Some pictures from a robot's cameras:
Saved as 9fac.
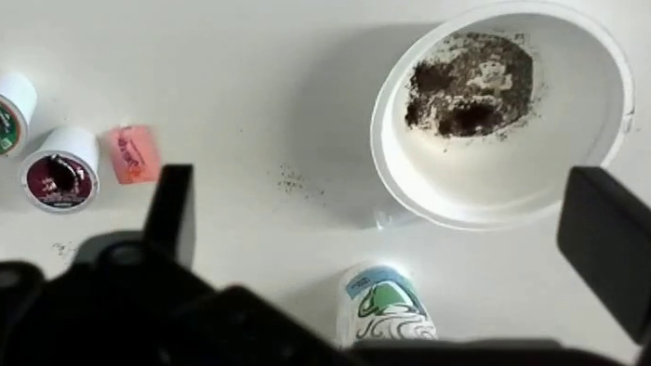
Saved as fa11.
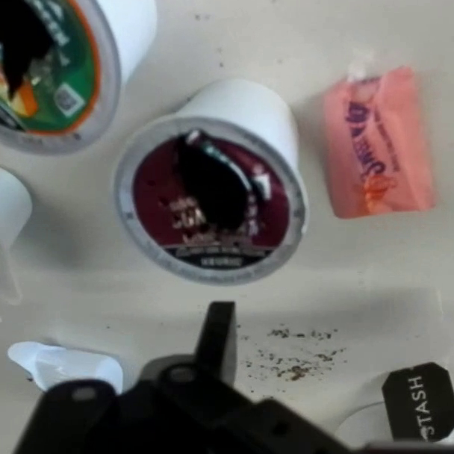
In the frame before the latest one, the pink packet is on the left.
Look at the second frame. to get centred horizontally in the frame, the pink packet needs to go left.
